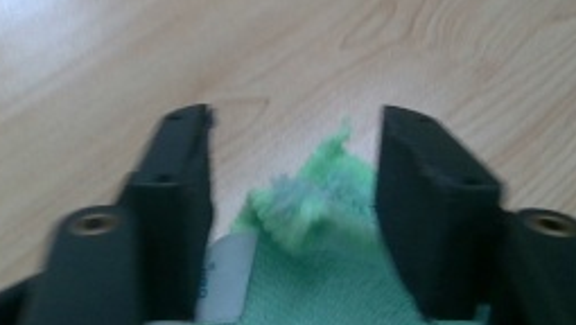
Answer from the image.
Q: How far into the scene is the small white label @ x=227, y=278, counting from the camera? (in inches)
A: 4.9 inches
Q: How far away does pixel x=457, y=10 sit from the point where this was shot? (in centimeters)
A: 20.2 centimeters
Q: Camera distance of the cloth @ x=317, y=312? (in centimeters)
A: 12.4 centimeters
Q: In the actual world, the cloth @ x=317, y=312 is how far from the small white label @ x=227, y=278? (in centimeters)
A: 2.4 centimeters
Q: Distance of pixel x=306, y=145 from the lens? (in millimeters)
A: 162 millimeters
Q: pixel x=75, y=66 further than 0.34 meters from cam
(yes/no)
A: No
